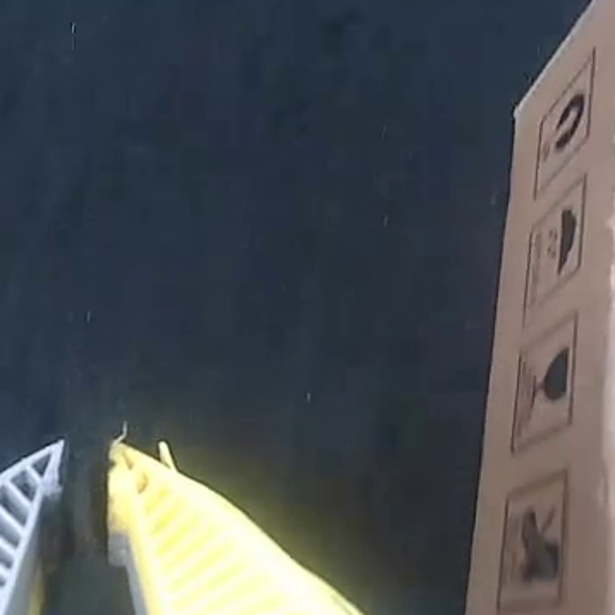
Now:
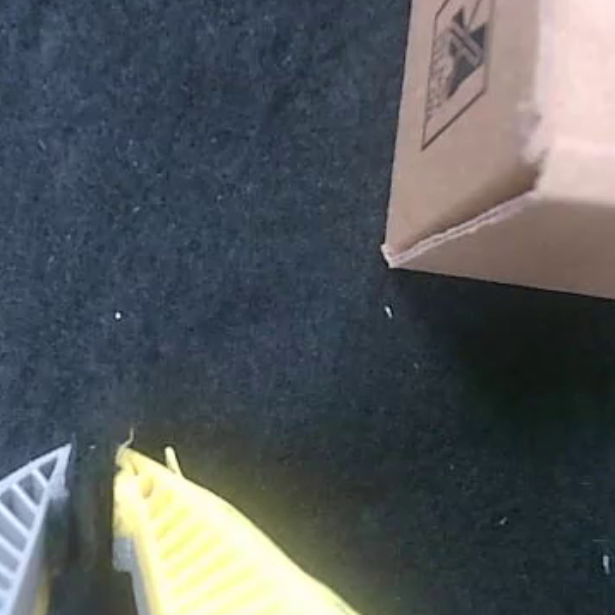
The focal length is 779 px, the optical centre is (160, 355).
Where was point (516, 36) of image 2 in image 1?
[588, 578]
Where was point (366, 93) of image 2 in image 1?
[445, 534]
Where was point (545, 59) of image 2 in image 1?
out of view
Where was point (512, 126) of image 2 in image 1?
out of view
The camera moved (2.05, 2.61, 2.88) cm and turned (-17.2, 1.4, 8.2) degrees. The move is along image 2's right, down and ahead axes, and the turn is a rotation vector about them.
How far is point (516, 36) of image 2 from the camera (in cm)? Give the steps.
Match in image 1: (588, 578)
Lens distortion: small
Corrected for the turn = (588, 578) rotated by (17.2, -1.4, -8.2) degrees = (562, 279)
Disparity in y = 279 - 36 = 243 px
Pixels from centre = 279 - 355 = -76 px
Depth = (focal length * move down - pixels from centre * move ahead) / disparity = (779 * 2.61 - (-76) * 2.88) / 243 = (2033.19 - (-218.88)) / 243 = 2252.07 / 243 = 9.3 cm
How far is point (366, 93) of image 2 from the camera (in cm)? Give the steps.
Match in image 1: (445, 534)
Lens distortion: small
Corrected for the turn = (445, 534) rotated by (17.2, -1.4, -8.2) degrees = (425, 257)
Disparity in y = 257 - 93 = 164 px
Pixels from centre = 257 - 355 = -98 px
Depth = (focal length * move down - pixels from centre * move ahead) / disparity = (779 * 2.61 - (-98) * 2.88) / 164 = (2033.19 - (-282.24)) / 164 = 2315.43 / 164 = 14.1 cm
